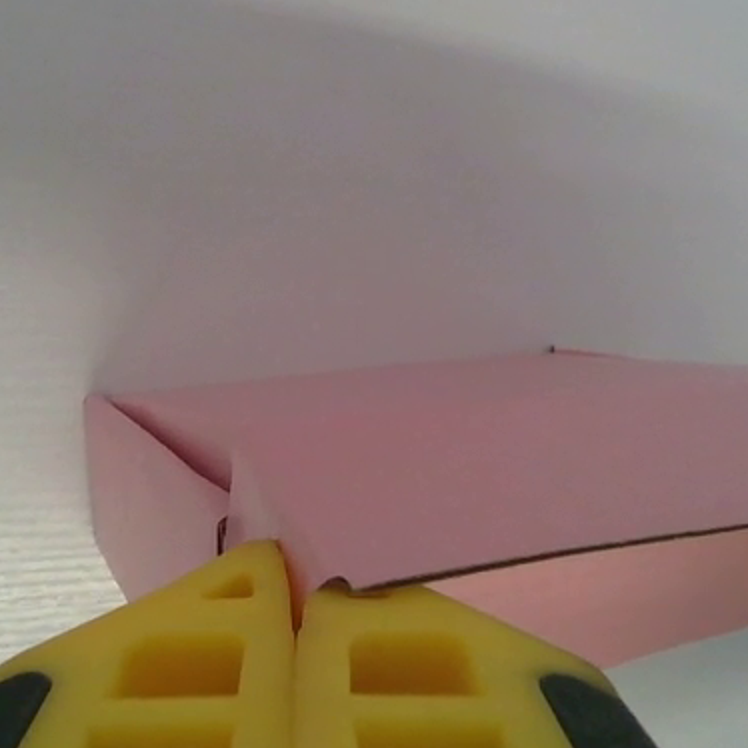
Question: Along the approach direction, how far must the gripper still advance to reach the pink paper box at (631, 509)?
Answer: ~1.6cm.

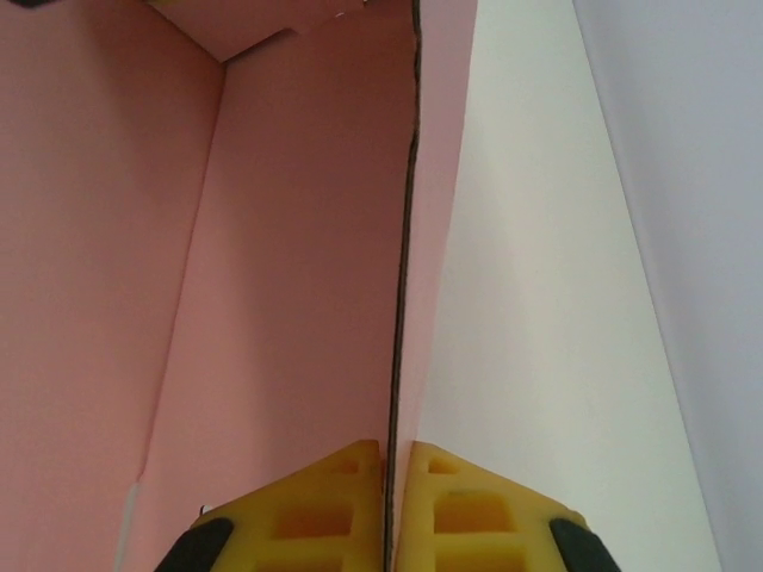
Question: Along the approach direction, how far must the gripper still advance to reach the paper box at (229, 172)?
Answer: ~11.3cm.

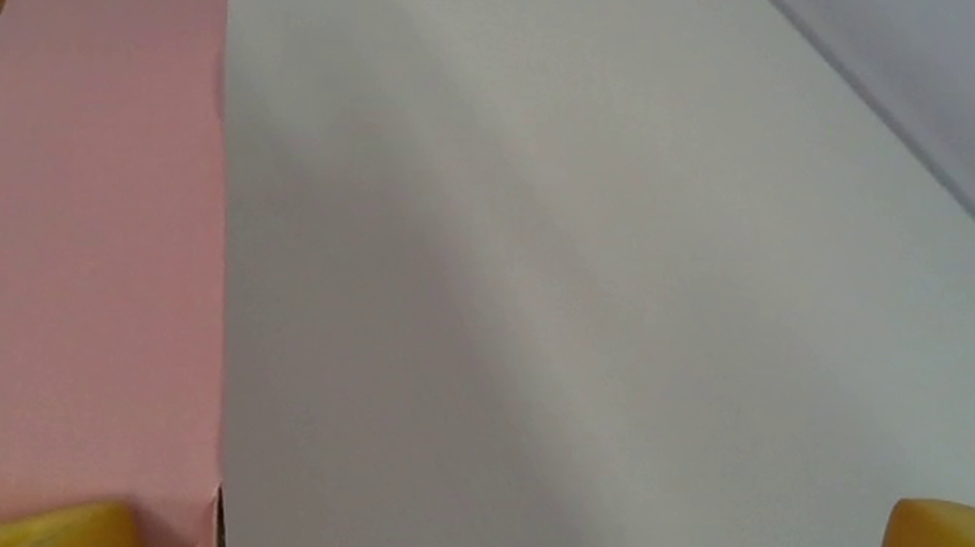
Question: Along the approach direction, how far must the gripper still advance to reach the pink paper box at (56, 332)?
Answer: ~2.2cm.

